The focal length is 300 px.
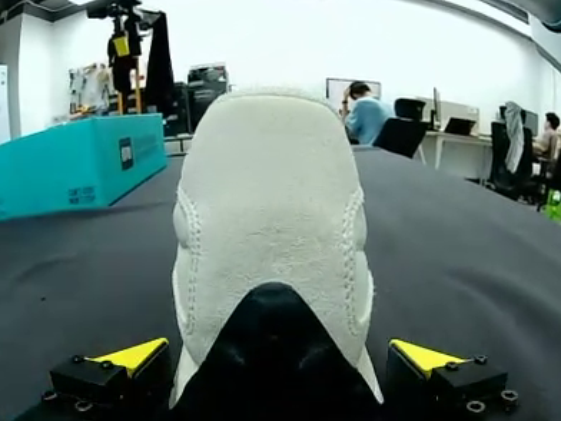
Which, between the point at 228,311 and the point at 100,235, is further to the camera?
the point at 100,235

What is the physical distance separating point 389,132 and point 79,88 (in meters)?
3.338

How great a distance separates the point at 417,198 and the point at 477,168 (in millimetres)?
4217

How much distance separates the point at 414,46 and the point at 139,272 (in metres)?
3.723

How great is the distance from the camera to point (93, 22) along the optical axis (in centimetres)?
255.4

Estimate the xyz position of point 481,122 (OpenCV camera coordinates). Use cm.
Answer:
(261.1, -119.7, 320.1)

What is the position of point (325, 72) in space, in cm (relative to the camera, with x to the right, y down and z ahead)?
(47.5, -147.6, 296.3)

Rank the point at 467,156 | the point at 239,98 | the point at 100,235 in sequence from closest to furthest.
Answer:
the point at 239,98
the point at 100,235
the point at 467,156

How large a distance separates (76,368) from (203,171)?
0.217 feet

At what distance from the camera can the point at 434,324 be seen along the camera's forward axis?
0.155 metres

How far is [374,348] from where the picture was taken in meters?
0.142

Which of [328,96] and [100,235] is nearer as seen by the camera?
[100,235]

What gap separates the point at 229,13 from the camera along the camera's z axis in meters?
2.702

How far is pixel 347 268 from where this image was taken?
8.3 centimetres

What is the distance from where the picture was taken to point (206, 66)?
2.573 metres

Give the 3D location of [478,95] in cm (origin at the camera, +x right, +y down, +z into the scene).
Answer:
(254.1, -153.6, 309.2)

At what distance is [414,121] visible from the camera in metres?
1.967

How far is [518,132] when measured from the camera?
1.916 m

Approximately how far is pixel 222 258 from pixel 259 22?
3355 mm

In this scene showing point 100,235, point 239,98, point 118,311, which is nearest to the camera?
point 239,98

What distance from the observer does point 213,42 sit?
2.782 meters

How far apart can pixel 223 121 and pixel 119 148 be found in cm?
46.6

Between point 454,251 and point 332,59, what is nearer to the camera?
point 454,251
